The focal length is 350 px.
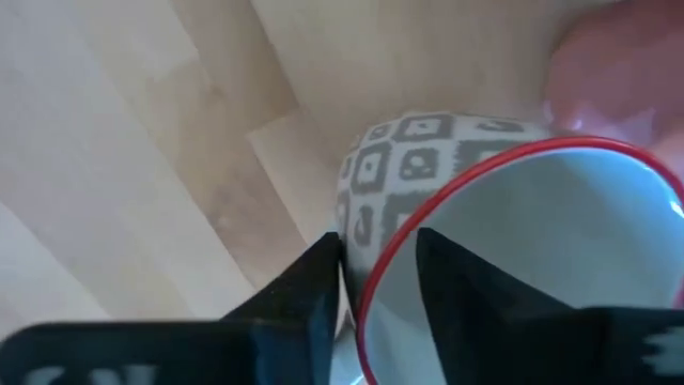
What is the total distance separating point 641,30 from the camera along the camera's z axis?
0.397 ft

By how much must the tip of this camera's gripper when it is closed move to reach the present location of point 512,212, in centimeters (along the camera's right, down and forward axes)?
(5.0, -1.2, 1.3)

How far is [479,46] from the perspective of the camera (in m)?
0.160

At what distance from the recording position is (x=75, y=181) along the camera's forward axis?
0.197m

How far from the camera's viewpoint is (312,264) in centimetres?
8.0

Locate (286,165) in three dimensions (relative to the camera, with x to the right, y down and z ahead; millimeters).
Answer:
(-33, -18, 211)

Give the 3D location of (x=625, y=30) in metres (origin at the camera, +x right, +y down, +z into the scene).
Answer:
(0.106, -0.061, 0.128)

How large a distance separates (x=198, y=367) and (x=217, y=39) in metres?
0.185

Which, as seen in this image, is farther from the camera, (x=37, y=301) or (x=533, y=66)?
(x=37, y=301)

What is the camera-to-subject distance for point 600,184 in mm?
109

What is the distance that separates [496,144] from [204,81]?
0.158 m

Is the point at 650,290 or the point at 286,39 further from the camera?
the point at 286,39

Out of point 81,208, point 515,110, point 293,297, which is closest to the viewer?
point 293,297

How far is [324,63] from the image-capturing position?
155 millimetres

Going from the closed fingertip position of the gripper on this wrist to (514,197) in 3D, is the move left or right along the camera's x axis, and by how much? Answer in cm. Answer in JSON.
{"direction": "right", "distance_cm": 5.0}

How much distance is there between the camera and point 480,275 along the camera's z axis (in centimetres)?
7.5

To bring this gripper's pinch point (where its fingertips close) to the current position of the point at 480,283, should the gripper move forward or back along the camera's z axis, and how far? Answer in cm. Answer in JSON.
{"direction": "back", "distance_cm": 3.8}

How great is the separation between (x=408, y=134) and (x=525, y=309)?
6.5 centimetres

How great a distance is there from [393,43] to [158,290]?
0.689 ft

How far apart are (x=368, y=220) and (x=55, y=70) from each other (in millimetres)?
188

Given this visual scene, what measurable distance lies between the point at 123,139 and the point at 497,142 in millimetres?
194

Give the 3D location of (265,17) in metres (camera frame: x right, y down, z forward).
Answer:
(-0.032, -0.075, 0.147)

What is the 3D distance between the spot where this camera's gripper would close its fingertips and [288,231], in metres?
0.127

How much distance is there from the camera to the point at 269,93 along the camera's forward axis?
0.195 m

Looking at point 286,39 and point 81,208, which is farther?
point 81,208

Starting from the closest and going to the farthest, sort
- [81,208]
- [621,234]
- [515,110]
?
[621,234], [515,110], [81,208]

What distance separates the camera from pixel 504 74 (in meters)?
0.166
